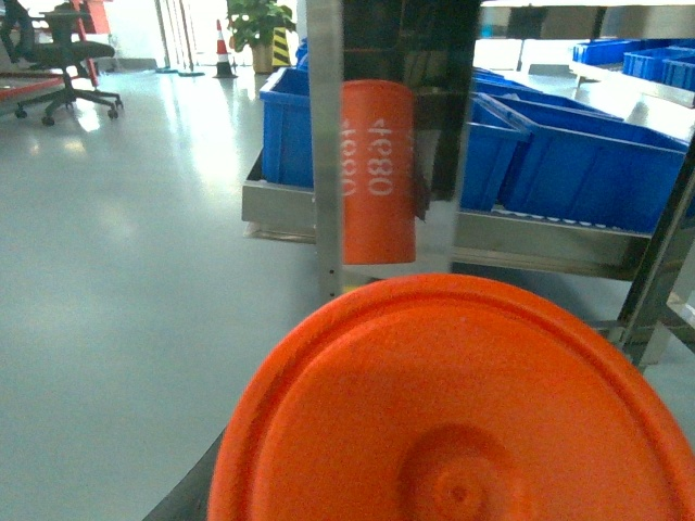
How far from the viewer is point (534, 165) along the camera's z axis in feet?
2.69

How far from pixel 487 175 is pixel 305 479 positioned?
0.81m

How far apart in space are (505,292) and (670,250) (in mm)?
869

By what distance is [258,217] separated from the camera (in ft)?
2.56

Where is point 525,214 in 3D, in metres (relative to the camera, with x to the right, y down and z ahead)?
(0.335, -0.107, 0.859)

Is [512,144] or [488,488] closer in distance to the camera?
[488,488]

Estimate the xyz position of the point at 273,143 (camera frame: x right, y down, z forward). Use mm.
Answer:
(-149, -224, 779)

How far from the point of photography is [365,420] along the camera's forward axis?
7.9 centimetres

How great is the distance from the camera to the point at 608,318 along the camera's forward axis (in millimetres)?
1067

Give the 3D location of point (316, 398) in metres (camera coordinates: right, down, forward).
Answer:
(-0.007, 0.024, 0.079)

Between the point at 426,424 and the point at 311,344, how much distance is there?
0.085ft

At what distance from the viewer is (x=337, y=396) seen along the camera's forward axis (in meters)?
0.08

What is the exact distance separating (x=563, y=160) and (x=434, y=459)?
0.86 m

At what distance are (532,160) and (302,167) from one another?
1.410 feet

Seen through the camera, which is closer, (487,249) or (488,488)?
(488,488)

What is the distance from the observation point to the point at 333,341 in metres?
0.08

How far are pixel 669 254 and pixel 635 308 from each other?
0.471ft

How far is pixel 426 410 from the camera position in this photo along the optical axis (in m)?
0.08

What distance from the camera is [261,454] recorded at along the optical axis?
75 millimetres

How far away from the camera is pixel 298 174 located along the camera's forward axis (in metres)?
0.79

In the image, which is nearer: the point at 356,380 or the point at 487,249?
the point at 356,380
